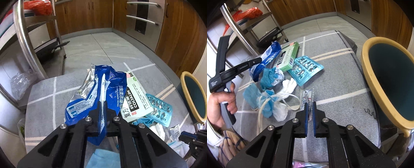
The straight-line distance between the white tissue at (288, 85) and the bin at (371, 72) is 17 cm.
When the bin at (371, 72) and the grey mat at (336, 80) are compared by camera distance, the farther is the grey mat.
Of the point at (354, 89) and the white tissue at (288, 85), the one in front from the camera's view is the point at (354, 89).
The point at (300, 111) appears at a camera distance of 10 cm.
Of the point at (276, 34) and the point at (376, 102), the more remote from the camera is the point at (276, 34).
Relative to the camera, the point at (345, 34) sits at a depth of 61 cm.
